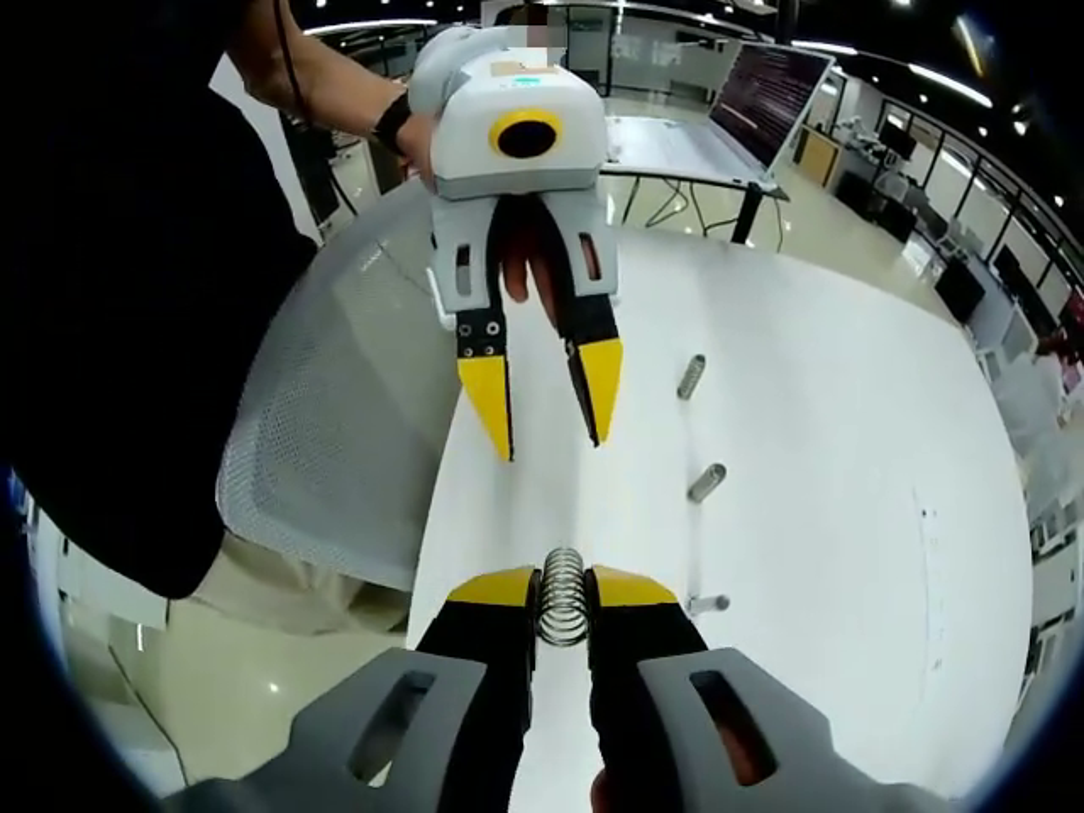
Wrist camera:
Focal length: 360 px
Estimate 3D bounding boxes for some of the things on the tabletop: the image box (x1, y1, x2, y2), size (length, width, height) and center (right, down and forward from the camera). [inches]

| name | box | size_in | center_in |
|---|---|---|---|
| small metal cylinder | [688, 462, 727, 503] | [0.6, 0.6, 2.2] | [5.2, 2.5, 10.5] |

